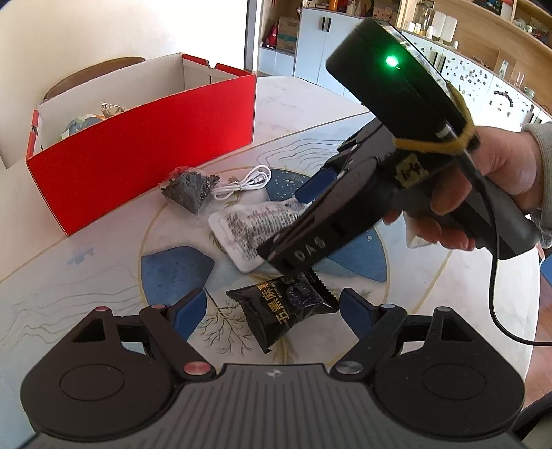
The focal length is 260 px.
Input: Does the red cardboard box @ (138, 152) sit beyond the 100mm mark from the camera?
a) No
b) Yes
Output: b
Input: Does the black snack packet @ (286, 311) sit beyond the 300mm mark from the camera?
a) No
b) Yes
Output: a
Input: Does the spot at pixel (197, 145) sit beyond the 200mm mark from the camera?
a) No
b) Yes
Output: b
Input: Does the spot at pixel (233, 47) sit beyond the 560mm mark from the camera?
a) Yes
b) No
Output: a
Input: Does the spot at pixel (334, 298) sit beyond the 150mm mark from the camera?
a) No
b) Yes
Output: b
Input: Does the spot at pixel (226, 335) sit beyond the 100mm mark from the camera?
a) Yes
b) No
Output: a
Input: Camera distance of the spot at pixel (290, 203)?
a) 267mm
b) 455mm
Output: a
